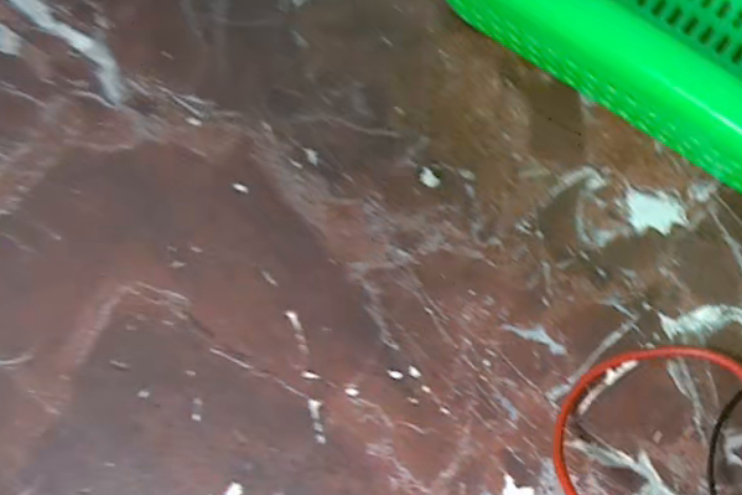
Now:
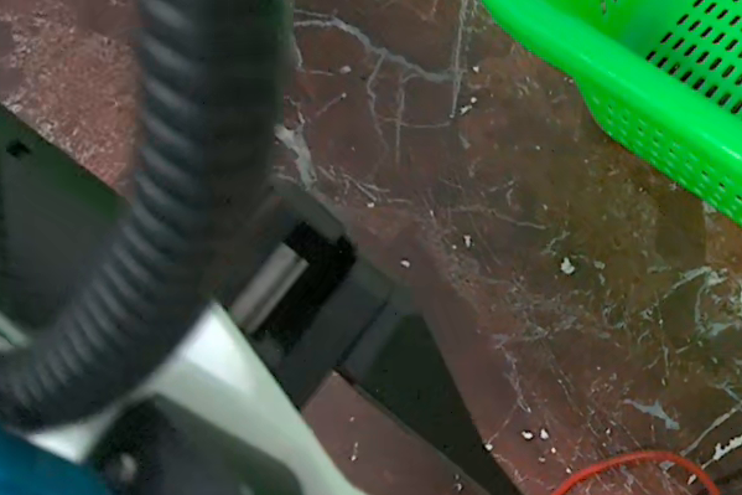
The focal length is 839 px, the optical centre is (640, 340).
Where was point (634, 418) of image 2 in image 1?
[515, 346]
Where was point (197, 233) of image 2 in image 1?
moved
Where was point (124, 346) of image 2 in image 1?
moved
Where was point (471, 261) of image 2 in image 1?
[317, 179]
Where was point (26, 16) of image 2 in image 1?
out of view
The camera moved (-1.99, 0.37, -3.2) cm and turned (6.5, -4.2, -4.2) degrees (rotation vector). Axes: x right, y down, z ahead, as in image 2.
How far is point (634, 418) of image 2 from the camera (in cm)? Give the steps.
In image 1: (515, 346)
Lens distortion: small
Without the rotation = (515, 346) rotated by (-6.5, 4.2, 4.2) degrees = (573, 434)
Parallax in x = 573 − 634 = -61 px
Pixels from centre = 573 − 640 = -67 px
Depth = (focal length × move right − pixels from centre × move ahead) / parallax = (839 × (-1.99) − (-67) × (-3.2)) / (-61) = (-1669.61 − 214.4) / (-61) = -1884.01 / (-61) = 30.9 cm
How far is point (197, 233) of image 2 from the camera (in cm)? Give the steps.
In image 1: it moved, so can't triangulate
Depth by eye ≈ 7.0 cm
